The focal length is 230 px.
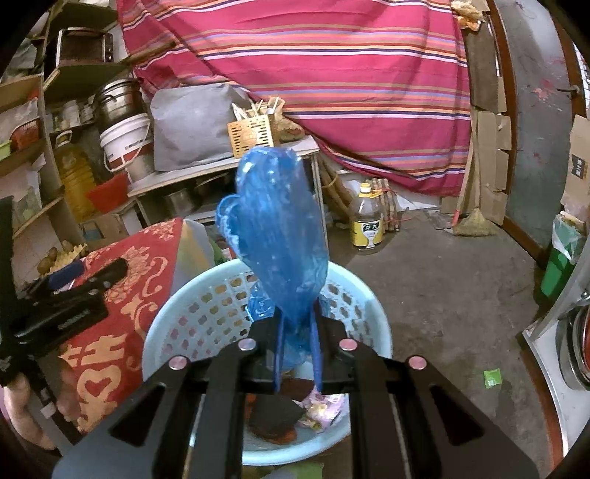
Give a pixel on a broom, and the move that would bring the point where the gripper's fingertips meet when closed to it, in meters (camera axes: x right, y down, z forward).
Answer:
(472, 221), offset (1.013, -0.153, 0.885)

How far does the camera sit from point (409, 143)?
98.7cm

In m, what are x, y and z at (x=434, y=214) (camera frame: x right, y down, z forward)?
(0.881, -0.171, 1.253)

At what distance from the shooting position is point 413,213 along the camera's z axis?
1289 millimetres

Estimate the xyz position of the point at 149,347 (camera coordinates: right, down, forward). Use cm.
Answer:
(-15.4, 11.1, 18.4)

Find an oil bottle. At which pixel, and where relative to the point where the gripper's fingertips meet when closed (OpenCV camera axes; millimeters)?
(367, 221), offset (315, -126, 845)

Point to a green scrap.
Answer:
(492, 378)

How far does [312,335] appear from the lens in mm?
89

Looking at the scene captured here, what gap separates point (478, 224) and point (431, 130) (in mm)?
593

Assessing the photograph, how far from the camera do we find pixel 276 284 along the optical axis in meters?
0.099

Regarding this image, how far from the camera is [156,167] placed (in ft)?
2.968

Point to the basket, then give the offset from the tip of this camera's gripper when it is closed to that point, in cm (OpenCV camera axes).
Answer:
[207, 306], offset (-12.1, 5.1, 15.2)

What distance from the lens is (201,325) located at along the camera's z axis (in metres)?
0.272

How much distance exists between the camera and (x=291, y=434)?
0.835 ft

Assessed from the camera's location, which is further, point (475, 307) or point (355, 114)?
point (355, 114)

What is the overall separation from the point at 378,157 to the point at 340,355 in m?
1.135

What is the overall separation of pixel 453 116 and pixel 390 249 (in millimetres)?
844

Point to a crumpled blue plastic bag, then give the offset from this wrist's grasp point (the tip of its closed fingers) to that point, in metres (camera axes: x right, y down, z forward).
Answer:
(273, 228), offset (-0.010, -0.042, -0.040)

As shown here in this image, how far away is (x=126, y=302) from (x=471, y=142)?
1.623 m

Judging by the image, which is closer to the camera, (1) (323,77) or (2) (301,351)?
(2) (301,351)

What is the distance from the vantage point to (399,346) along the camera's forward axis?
2.088ft

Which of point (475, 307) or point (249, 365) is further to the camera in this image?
point (475, 307)
